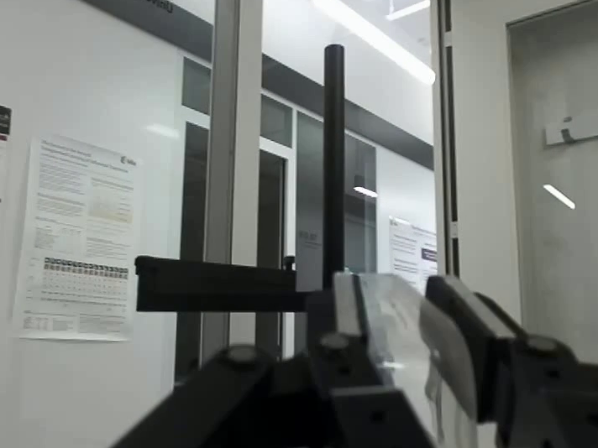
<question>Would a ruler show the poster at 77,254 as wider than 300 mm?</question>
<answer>Yes.</answer>
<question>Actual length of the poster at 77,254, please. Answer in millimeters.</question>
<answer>846 mm.</answer>
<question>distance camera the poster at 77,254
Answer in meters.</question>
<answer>2.634 m.</answer>
